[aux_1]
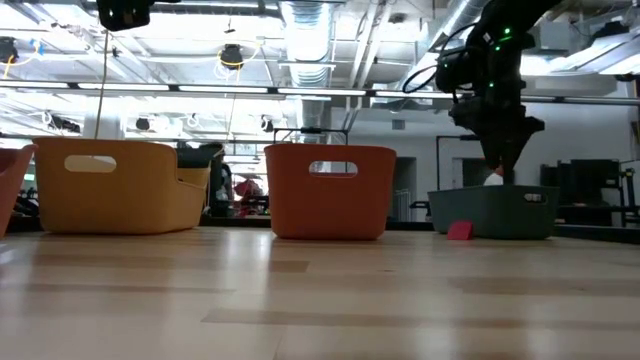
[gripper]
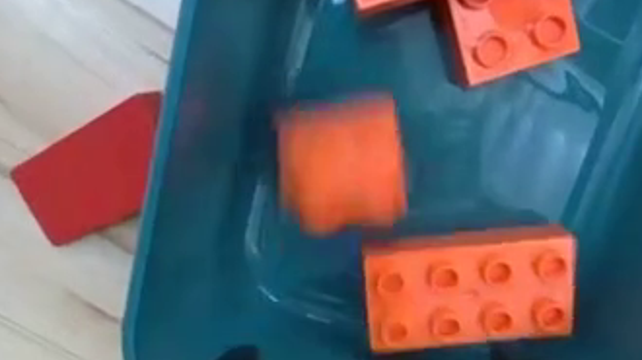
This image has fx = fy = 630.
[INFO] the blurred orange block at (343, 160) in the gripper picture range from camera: 172 millimetres
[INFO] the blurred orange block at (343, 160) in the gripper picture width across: 35 millimetres
